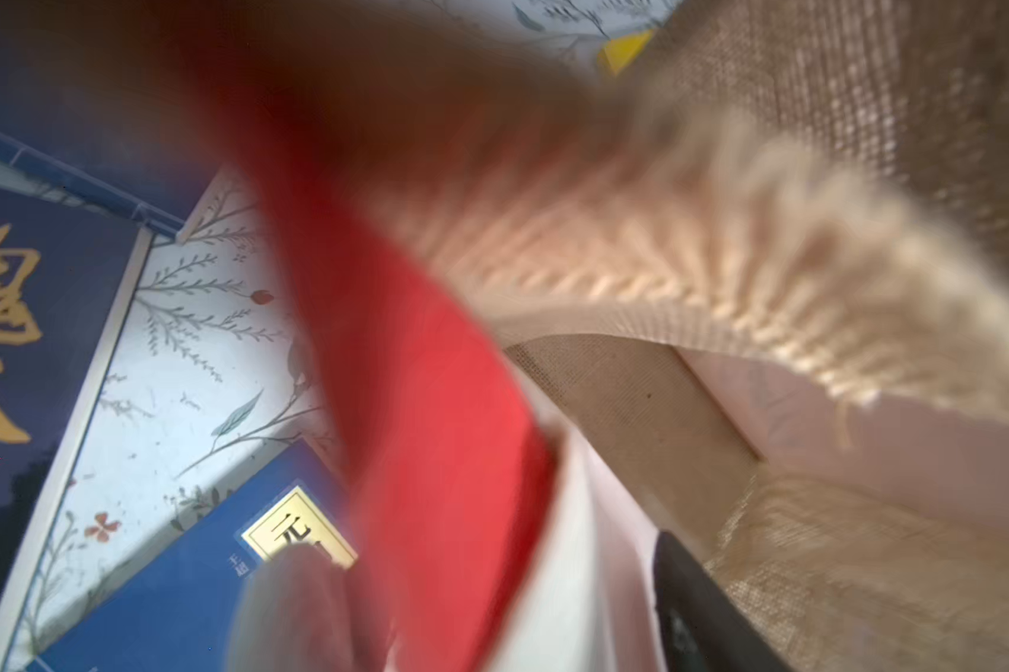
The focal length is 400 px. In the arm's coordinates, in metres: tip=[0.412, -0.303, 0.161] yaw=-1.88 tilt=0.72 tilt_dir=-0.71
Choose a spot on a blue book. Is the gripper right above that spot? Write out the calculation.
Blue book: at (155, 634)
Where the gripper would land: (440, 467)
Error right in the picture ≈ -0.122 m
Error up in the picture ≈ -0.059 m
Picture right, in the arm's axes = (cos(yaw), sin(yaw)) = (cos(-1.88), sin(-1.88)) = (-0.304, -0.953)
Picture up, in the arm's axes = (-sin(yaw), cos(yaw)) = (0.953, -0.304)
Move = error right × picture right + error up × picture up = -0.122 × (-0.304, -0.953) + (-0.059) × (0.953, -0.304) = (-0.019, 0.134) m
New position = tip + move = (0.412, -0.303) + (-0.019, 0.134) = (0.393, -0.169) m
Distance to move = √((-0.019)² + 0.134²) = 0.135 m
Lined up (within 0.02 m)? 0.135 ≥ 0.02, so no
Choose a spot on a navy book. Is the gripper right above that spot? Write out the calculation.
Navy book: at (64, 255)
Where the gripper would land: (440, 467)
Error right in the picture ≈ -0.170 m
Error up in the picture ≈ 0.094 m
Picture right, in the arm's axes = (cos(yaw), sin(yaw)) = (cos(-1.88), sin(-1.88)) = (-0.304, -0.953)
Picture up, in the arm's axes = (-sin(yaw), cos(yaw)) = (0.953, -0.304)
Move = error right × picture right + error up × picture up = -0.170 × (-0.304, -0.953) + 0.094 × (0.953, -0.304) = (0.141, 0.133) m
New position = tip + move = (0.412, -0.303) + (0.141, 0.133) = (0.553, -0.170) m
Distance to move = √(0.141² + 0.133²) = 0.194 m
Lined up (within 0.02 m)? 0.194 ≥ 0.02, so no
